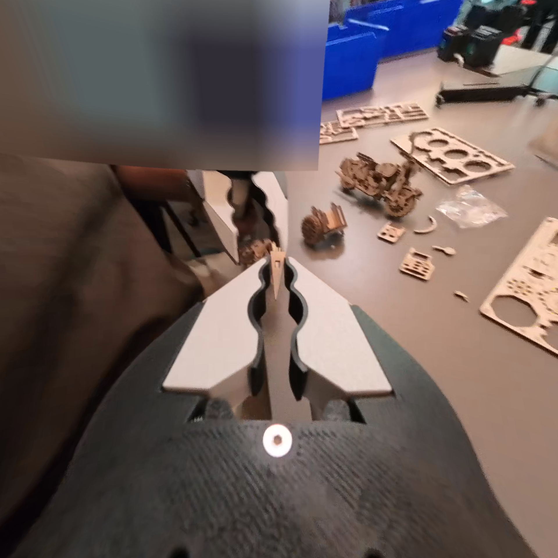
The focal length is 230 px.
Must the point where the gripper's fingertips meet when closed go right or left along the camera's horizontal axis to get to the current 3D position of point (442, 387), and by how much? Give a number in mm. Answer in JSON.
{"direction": "right", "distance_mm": 127}

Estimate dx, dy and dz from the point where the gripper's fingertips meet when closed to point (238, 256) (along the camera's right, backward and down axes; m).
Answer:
(-0.033, -0.041, -0.004)

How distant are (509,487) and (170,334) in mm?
220

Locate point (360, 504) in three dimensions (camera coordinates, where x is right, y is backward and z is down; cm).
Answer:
(1.4, -4.1, 4.0)

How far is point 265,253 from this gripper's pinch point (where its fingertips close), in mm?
39

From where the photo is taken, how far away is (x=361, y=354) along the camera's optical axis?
2.90 inches

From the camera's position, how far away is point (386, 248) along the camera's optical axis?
0.901 ft

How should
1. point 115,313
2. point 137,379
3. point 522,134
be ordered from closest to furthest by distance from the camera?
point 137,379
point 115,313
point 522,134

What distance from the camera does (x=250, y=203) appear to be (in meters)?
0.268

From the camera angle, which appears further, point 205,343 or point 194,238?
point 194,238

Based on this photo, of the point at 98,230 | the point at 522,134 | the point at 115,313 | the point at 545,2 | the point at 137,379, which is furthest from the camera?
the point at 545,2

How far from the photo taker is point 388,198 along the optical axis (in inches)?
11.83

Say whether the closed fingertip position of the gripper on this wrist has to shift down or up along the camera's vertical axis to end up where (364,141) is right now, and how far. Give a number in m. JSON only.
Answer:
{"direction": "up", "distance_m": 0.243}

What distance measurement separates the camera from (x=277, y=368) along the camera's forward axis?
21.0 cm

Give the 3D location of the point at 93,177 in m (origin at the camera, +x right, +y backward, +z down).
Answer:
(-0.194, -0.244, -0.106)

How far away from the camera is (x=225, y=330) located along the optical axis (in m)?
0.082

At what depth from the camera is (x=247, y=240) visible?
30.5 cm

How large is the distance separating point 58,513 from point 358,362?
73 millimetres

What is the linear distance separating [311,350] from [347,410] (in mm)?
20

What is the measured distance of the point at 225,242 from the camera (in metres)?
0.194

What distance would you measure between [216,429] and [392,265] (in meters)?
0.254

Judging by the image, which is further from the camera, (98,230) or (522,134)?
(522,134)

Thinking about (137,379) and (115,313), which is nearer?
(137,379)

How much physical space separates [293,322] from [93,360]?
171 mm

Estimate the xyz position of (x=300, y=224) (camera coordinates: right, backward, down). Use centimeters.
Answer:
(2.9, -32.3, -7.6)

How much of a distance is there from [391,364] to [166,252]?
13.35 inches

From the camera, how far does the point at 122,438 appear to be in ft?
0.176
